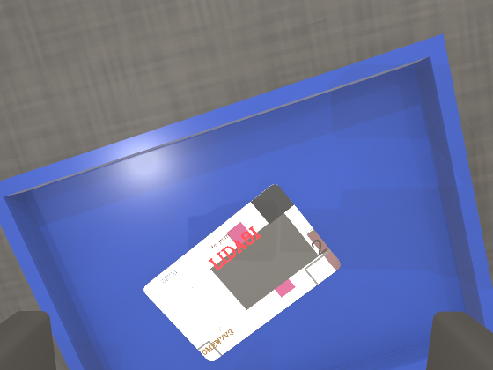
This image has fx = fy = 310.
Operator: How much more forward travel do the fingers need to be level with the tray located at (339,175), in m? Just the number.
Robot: 0.078
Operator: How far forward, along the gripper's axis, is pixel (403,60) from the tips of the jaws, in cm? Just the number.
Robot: 6.6
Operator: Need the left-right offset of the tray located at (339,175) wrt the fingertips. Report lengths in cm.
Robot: right 4.5
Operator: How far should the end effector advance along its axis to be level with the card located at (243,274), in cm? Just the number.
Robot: 7.7
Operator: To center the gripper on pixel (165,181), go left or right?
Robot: left
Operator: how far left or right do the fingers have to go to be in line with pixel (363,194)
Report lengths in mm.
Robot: right 57
